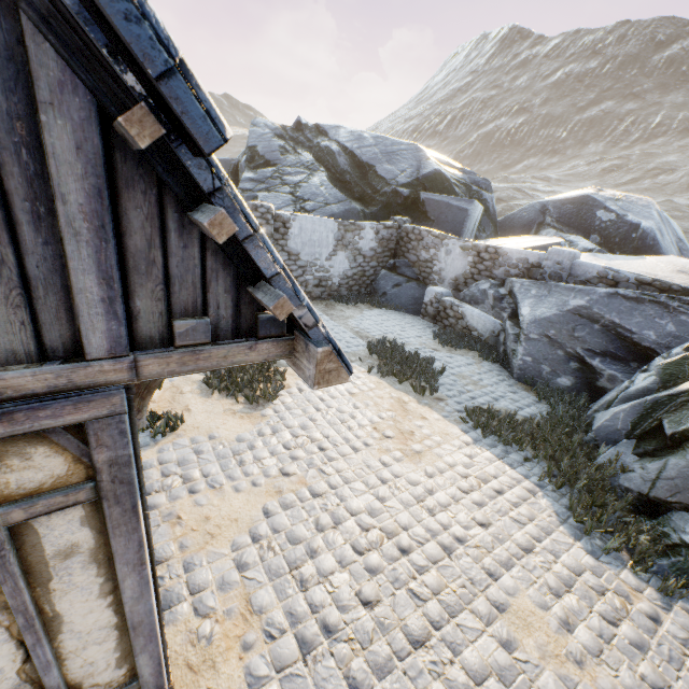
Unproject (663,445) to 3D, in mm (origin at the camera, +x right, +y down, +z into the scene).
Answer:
(5136, 1620, 5543)

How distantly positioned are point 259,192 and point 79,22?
54.2 feet

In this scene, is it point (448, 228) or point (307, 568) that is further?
point (448, 228)

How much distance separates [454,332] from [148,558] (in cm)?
1026

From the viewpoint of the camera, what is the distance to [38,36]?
1.00 meters

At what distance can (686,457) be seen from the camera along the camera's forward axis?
5113 mm

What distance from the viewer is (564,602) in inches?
154

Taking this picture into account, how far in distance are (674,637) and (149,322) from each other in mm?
5924

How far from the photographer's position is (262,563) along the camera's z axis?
3.87 metres

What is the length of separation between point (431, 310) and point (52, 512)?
38.9 feet

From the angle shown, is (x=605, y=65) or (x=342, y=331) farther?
(x=605, y=65)

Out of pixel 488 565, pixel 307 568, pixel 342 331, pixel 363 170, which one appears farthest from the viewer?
pixel 363 170

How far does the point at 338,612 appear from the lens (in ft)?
11.6

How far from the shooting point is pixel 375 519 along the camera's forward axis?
15.0ft

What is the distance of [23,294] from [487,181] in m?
21.5

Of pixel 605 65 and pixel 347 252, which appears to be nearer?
pixel 347 252

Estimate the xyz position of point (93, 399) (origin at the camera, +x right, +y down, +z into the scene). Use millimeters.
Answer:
(-1054, 232, 1444)

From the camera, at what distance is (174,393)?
6555 millimetres

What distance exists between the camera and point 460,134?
7781 centimetres

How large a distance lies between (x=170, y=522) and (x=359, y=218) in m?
13.9

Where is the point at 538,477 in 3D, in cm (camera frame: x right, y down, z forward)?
(325, 222, 575)

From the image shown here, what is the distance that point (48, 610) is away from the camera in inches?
70.4

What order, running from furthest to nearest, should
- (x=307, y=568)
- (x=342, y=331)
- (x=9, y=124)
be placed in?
(x=342, y=331), (x=307, y=568), (x=9, y=124)
